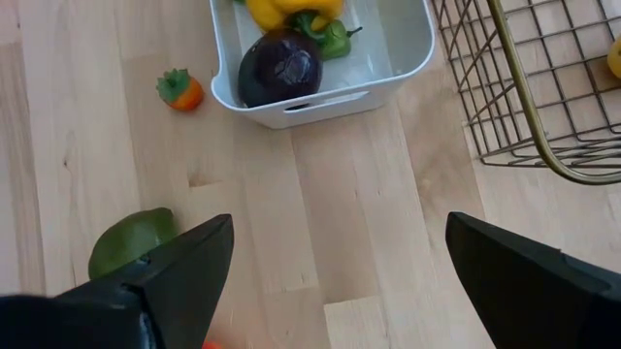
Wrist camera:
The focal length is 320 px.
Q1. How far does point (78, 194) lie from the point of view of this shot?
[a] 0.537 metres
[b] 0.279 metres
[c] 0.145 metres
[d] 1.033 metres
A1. [b]

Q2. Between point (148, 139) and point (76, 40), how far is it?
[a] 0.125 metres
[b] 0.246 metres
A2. [a]

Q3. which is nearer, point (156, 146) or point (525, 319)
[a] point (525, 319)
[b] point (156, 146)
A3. [a]

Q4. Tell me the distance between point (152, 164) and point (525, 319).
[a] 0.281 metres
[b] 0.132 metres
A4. [a]

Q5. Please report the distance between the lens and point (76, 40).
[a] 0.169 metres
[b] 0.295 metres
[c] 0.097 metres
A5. [b]

